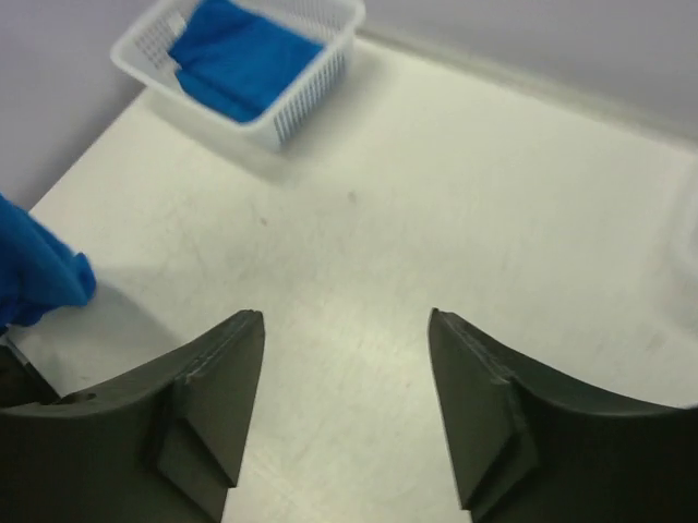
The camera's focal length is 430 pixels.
### Can you tell how far the spot at (56,33) is from the camera? Round it. Write numbers in words.
sixty-seven centimetres

### does the spot at (377,217) exceed 100 centimetres in distance from the camera
True or false?
false

### Say which is nearer to the lens: the spot at (405,178) or the spot at (555,345).
the spot at (555,345)

### Find the depth of the spot at (520,343). Round it. Write numbers in words.
forty-five centimetres

### Measure the spot at (541,104) to the spot at (377,217), straight line. Round it. Write numbers in words.
twenty-six centimetres

